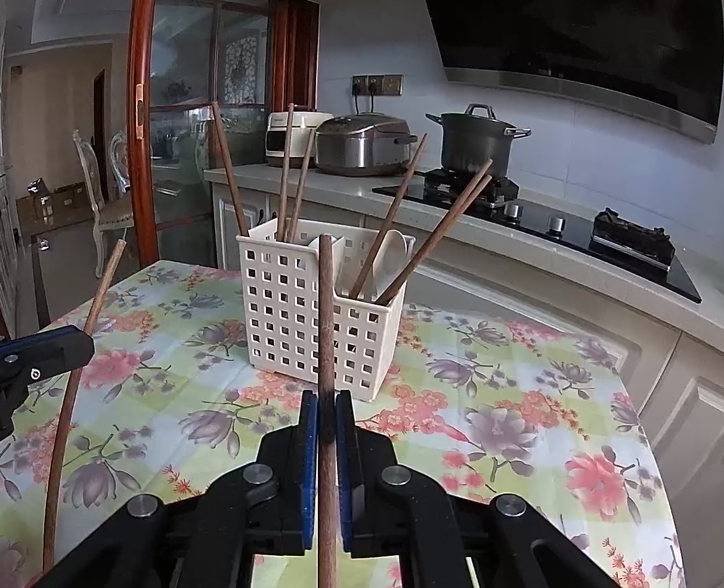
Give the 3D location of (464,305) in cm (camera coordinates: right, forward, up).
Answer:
(22.0, 77.1, -2.2)

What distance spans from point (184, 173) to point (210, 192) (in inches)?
6.58

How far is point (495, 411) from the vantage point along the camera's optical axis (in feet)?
1.16

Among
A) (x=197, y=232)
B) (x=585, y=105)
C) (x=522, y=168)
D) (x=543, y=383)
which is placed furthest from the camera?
(x=197, y=232)

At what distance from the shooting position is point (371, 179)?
1133 mm

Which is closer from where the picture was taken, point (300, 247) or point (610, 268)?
point (300, 247)

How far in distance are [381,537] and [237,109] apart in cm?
174.9

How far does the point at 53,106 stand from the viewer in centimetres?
339.9

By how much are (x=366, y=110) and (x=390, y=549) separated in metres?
1.60

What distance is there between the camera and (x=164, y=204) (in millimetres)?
1359

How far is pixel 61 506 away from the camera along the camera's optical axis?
0.18 meters

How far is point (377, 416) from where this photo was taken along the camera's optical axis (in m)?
0.34

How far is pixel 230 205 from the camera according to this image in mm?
1275

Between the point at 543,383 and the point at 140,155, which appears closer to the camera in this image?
the point at 543,383

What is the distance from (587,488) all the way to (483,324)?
0.973 feet

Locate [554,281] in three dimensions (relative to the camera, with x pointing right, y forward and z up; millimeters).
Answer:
(356, 613, 26)

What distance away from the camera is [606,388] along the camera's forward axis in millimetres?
397
